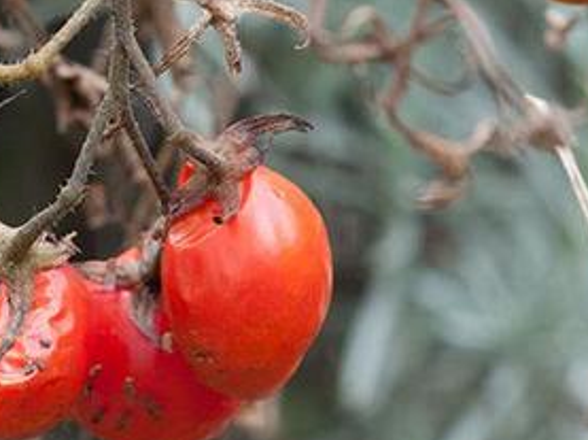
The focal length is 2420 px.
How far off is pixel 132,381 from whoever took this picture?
Around 38.0cm.
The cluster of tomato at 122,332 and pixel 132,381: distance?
Somewhere around 0.8cm.
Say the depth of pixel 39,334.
36.1cm or so.
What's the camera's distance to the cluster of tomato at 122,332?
Estimated at 38.1cm.
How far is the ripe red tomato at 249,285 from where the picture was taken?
It's 35.6cm away.
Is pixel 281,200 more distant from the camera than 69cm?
nope
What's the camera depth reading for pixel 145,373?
Around 37.9cm.
